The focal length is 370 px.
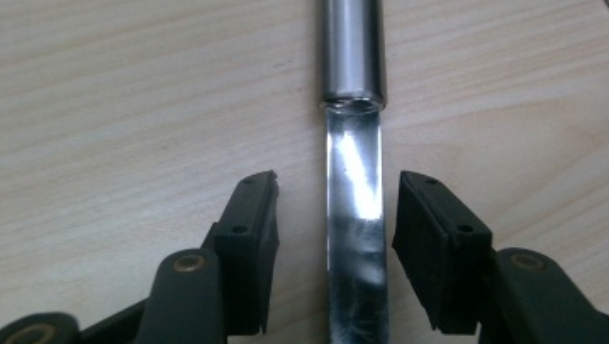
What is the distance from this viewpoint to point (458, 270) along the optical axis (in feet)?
0.232

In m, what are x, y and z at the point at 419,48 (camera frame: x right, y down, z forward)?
(0.042, -0.045, 0.134)

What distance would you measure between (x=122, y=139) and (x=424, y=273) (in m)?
0.099

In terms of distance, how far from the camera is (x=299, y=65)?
12.9 cm

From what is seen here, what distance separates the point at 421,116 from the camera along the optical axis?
12.8 centimetres

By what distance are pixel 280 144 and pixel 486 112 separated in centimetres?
7.3

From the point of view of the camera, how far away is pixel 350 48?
119mm

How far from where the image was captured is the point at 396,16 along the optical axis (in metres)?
0.136

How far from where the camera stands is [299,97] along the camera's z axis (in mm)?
127

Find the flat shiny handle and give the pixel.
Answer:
(353, 60)

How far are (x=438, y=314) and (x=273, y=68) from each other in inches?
3.64

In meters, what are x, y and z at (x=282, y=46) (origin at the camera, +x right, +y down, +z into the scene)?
(-0.008, -0.044, 0.130)

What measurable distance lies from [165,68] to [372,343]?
106 millimetres

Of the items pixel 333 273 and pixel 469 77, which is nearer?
pixel 333 273

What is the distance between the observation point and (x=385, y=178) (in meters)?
0.123

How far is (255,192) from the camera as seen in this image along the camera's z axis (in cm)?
8.7

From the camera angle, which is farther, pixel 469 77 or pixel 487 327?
pixel 469 77

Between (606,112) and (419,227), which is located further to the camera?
(606,112)
